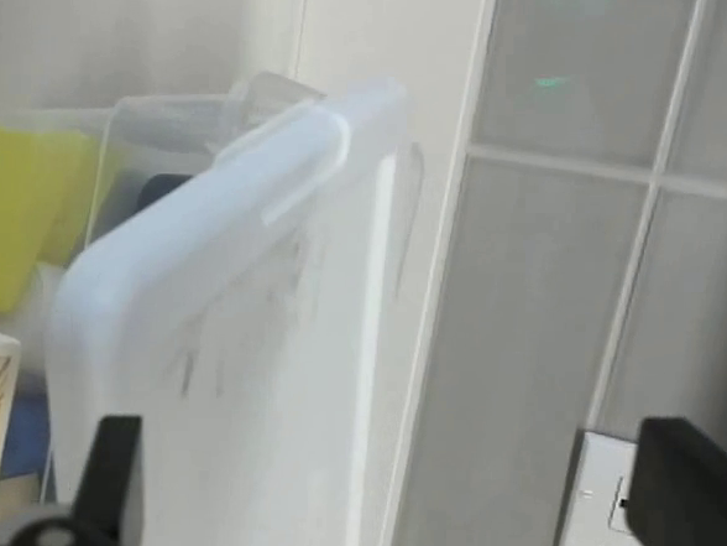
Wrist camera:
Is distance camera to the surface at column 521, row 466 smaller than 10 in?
nope
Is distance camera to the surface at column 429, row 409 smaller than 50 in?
yep
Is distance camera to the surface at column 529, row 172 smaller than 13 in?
nope
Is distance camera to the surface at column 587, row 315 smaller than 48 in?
yep
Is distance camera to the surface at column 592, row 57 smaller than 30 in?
yep
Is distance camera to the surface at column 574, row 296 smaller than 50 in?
yep
